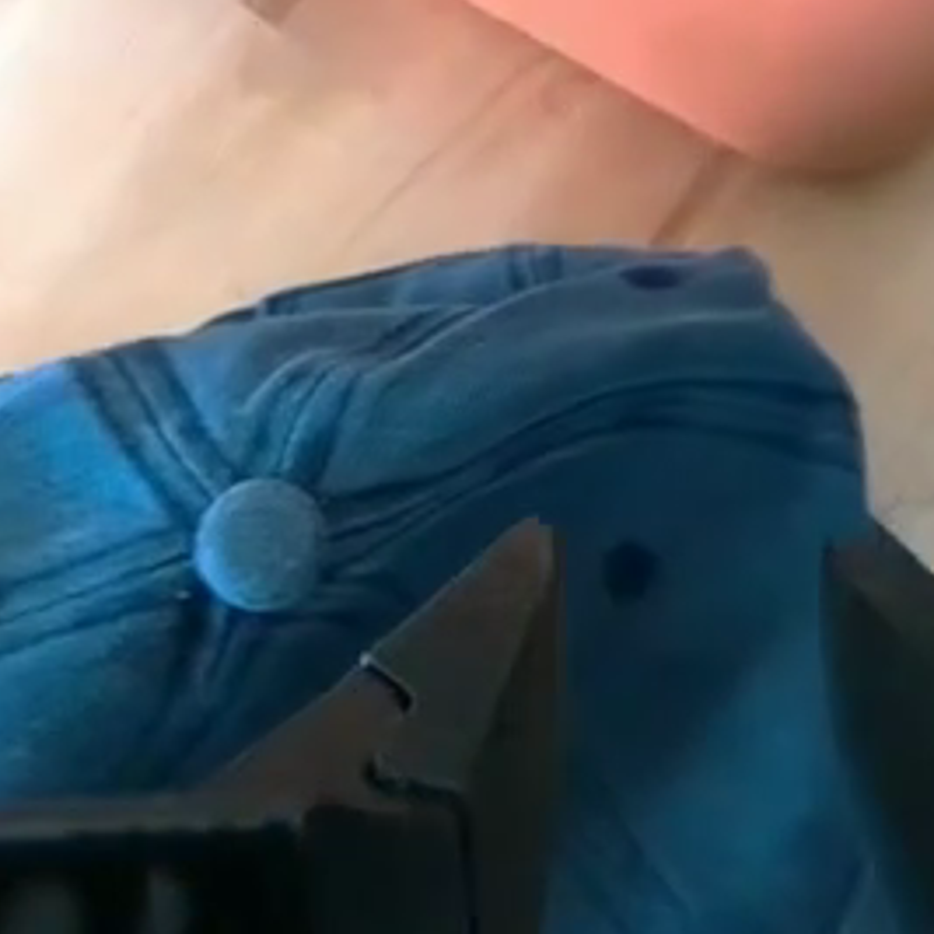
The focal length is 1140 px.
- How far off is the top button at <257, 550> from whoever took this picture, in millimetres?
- I'd estimate 153 mm.
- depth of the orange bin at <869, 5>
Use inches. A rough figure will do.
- Somewhere near 7 in.
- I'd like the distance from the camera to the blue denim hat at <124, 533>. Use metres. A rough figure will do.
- I'd estimate 0.16 m.
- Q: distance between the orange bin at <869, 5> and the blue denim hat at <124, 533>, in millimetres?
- They're about 135 mm apart.
